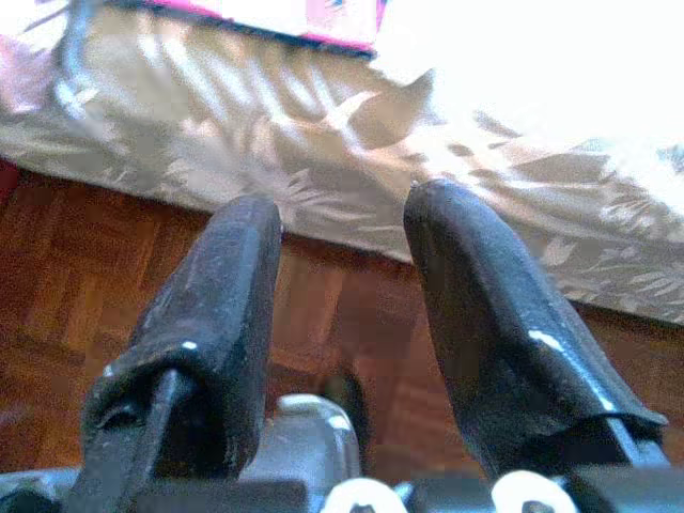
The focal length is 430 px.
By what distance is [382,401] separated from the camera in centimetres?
70.5

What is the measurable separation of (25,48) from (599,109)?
1.471ft

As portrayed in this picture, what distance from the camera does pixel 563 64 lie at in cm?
32.1

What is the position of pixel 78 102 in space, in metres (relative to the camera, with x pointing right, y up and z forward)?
(-0.239, 0.140, 0.395)

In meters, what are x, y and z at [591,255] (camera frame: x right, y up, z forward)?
(0.255, -0.002, 0.429)

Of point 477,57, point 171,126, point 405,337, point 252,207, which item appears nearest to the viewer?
point 252,207

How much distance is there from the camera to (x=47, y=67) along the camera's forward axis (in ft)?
1.174

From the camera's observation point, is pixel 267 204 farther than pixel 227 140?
No

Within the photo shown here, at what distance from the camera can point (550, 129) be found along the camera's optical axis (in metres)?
0.328

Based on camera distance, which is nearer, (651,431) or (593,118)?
(651,431)

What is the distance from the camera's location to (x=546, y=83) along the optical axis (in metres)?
0.321

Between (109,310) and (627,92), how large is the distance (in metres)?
0.774

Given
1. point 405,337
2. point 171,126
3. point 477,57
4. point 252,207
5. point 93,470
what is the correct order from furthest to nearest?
1. point 405,337
2. point 171,126
3. point 477,57
4. point 252,207
5. point 93,470

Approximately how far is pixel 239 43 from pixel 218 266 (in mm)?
317

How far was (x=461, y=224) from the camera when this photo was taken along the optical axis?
7.3cm

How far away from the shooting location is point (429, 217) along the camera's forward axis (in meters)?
0.085

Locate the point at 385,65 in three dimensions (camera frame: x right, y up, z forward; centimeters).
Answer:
(3.5, 14.2, 32.2)

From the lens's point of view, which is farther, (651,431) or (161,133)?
(161,133)

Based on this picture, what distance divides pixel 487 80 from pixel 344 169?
0.480 ft

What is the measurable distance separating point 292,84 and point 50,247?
25.21 inches

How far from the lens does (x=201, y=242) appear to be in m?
0.070

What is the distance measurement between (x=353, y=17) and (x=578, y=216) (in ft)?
0.835

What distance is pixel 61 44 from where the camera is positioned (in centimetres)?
33.3
